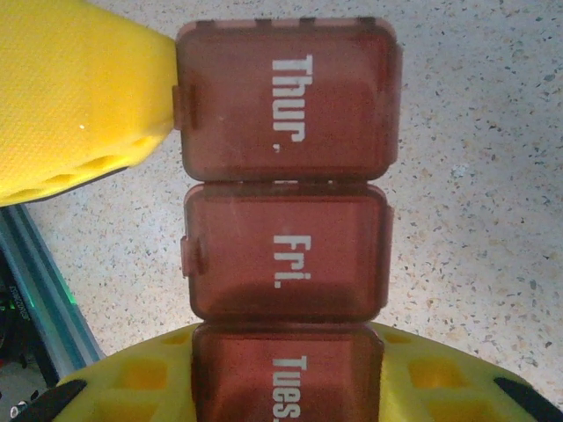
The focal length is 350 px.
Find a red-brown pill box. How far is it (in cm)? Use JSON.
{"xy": [282, 100], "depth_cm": 6.2}
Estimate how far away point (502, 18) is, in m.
0.212
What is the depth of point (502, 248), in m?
0.188
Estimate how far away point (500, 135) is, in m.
0.199
